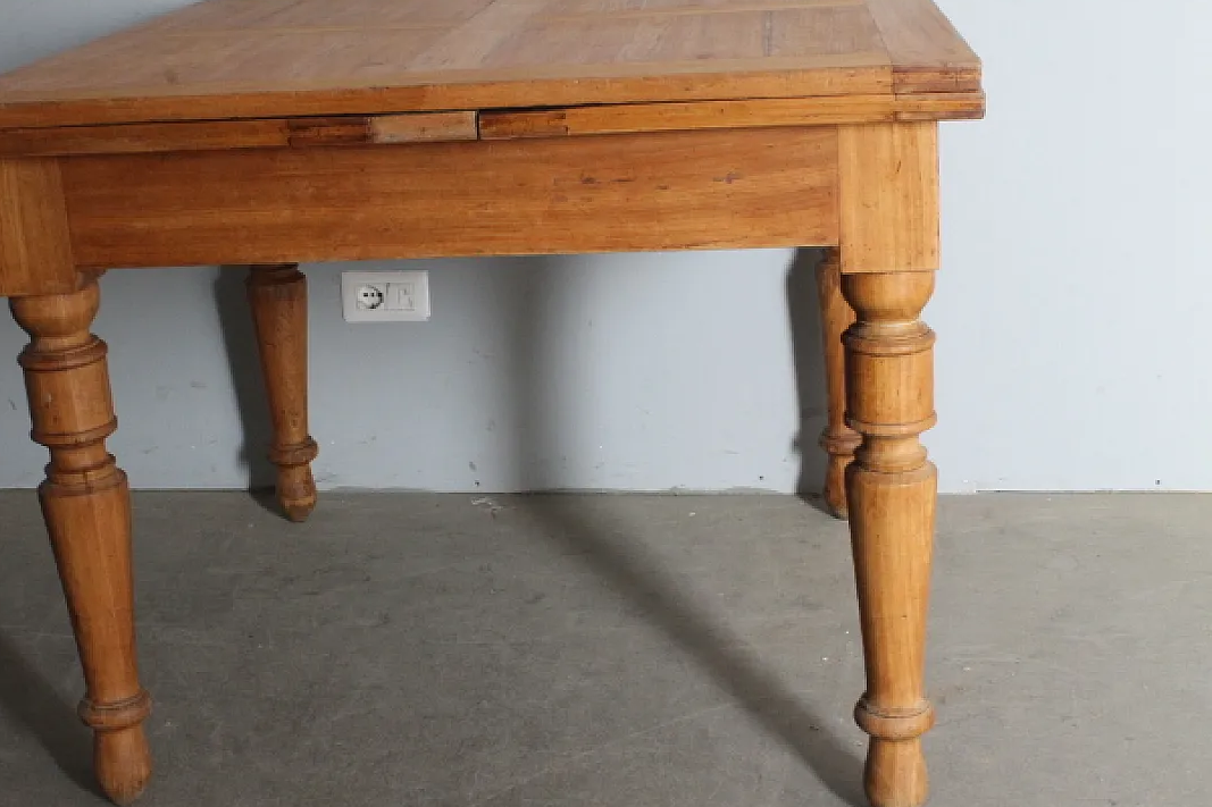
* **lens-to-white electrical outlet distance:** 3.51 m
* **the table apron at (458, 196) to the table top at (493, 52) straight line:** 0.21 m
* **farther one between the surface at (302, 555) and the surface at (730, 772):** the surface at (302, 555)
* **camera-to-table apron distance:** 2.48 m
